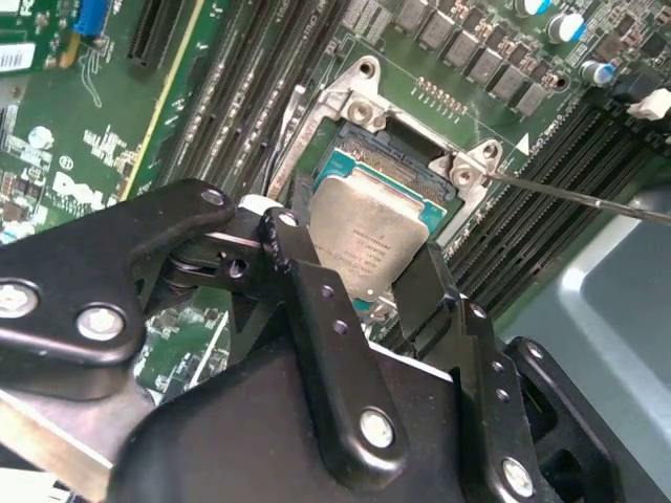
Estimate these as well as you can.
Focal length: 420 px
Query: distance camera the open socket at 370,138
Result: 15.4 cm
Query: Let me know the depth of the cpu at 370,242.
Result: 14.3 cm
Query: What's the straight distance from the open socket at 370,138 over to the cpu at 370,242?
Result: 4.0 cm
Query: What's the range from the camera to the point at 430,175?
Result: 16.1 cm
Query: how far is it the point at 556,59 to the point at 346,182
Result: 8.7 cm
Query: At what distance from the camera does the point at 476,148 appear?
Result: 15.7 cm
